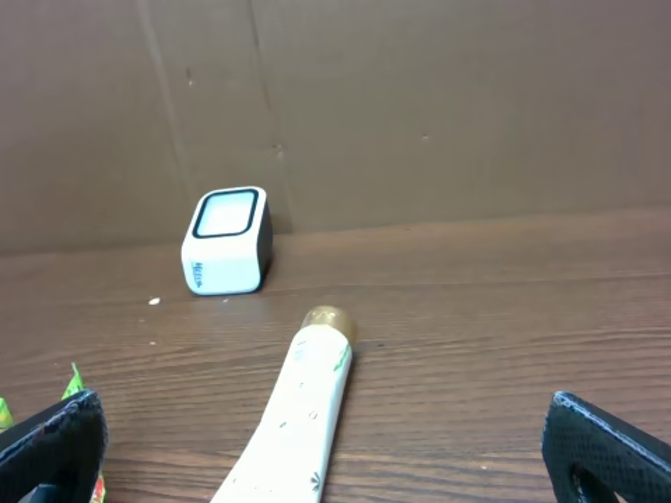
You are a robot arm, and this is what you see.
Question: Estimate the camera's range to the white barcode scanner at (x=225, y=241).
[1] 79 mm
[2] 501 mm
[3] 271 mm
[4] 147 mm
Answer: 2

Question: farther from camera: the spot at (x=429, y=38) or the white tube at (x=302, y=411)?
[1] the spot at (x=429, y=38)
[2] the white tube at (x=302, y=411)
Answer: 1

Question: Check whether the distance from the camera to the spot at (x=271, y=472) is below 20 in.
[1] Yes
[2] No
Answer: 1

